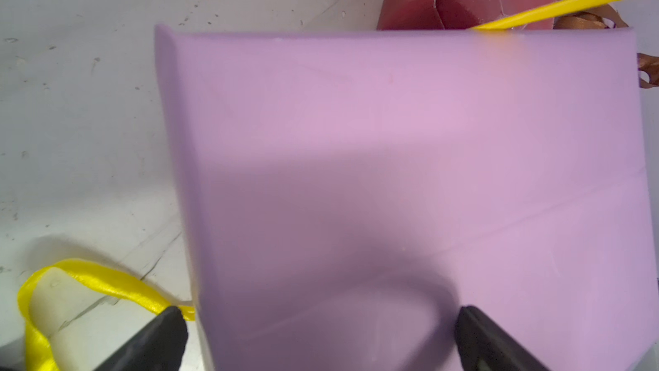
For the tied brown bow, what's the left/right correction for the gripper? (Unit: centimeters) Count right as positive. -> 26.0
Along the approach direction, how far must the gripper still advance to reach the tied brown bow? (Unit: centimeters) -> 24.0
Seen from my wrist camera, is the tied brown bow above or below my line, and how far? (Unit: centimeters) Positive means up. -> 8.3
